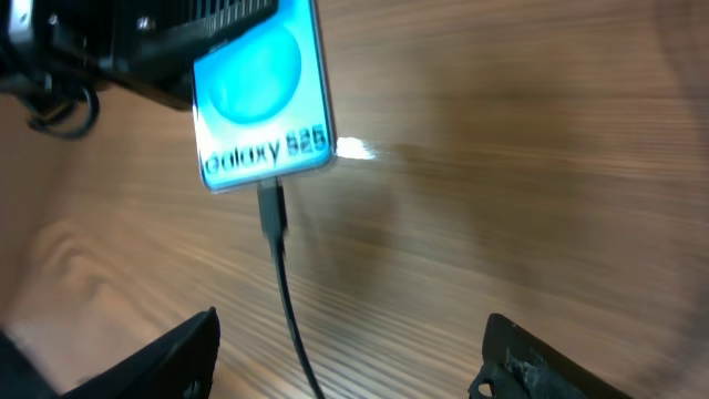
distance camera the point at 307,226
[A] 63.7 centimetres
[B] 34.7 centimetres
B
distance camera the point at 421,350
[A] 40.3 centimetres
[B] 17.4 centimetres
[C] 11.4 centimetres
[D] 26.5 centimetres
D
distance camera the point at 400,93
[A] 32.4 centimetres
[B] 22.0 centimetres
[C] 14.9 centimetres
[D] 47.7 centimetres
A
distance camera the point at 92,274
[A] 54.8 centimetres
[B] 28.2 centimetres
A
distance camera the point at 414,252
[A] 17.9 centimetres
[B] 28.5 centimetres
B
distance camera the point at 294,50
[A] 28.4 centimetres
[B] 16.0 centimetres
B
